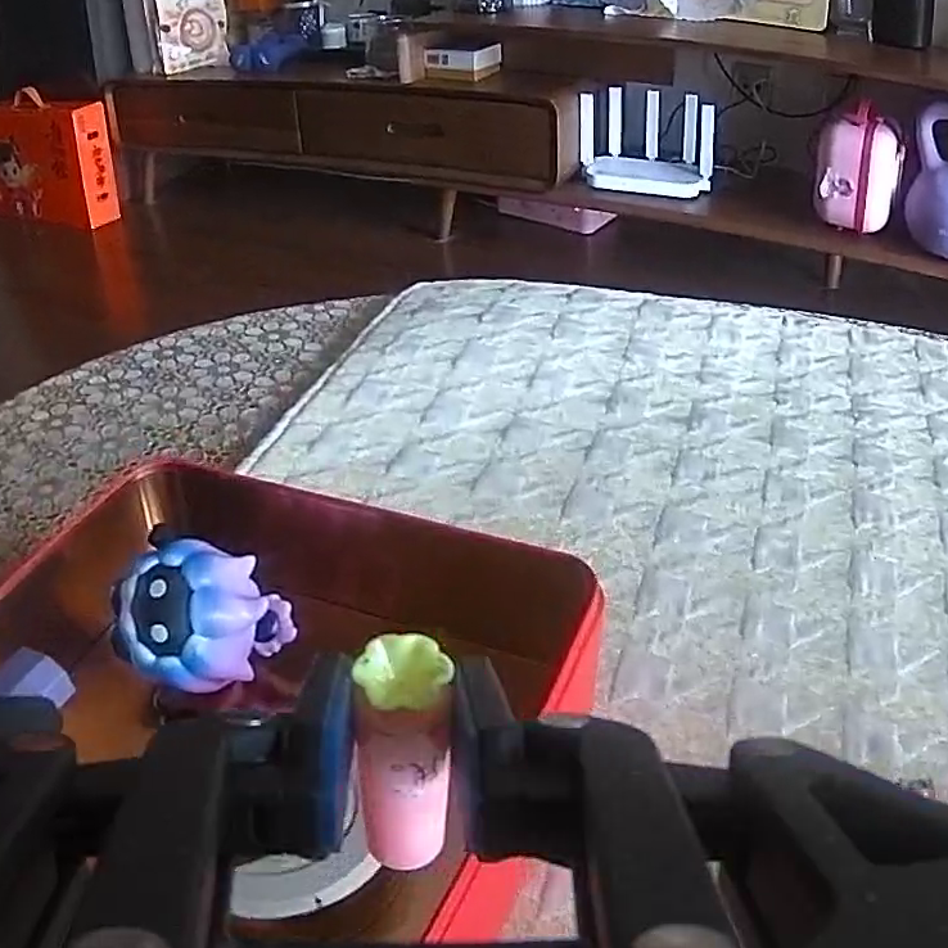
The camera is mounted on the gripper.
Not the length, the width: how wide is the blue figurine at (193, 618)? Answer in a sentence.
To fit around the blue figurine at (193, 618), the fingers should spread 2.0 in.
Please give distance of the red tin box at (364, 572) from the blue figurine at (193, 618). Answer in a sentence.
The segment joining the red tin box at (364, 572) and the blue figurine at (193, 618) has a length of 2.7 in.
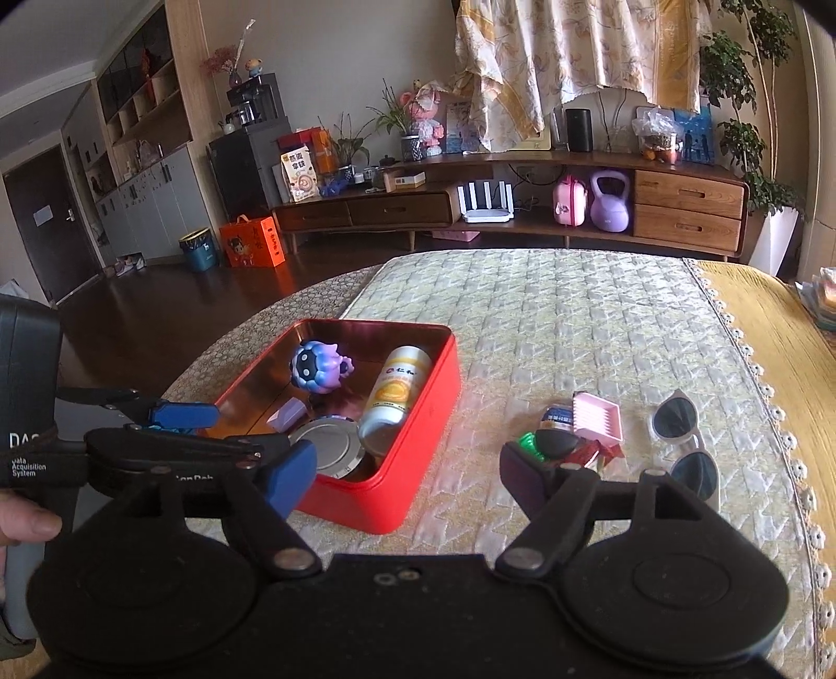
Not the length, the width: how wide is the blue-purple round toy at (317, 369)? Answer in a sentence.
To fit around the blue-purple round toy at (317, 369), the fingers should spread 2.4 in.
Please give distance of the blue-purple round toy at (317, 369) from the red tin box at (372, 498). Answer in a sentence.
The segment joining the blue-purple round toy at (317, 369) and the red tin box at (372, 498) has a length of 6.4 in.
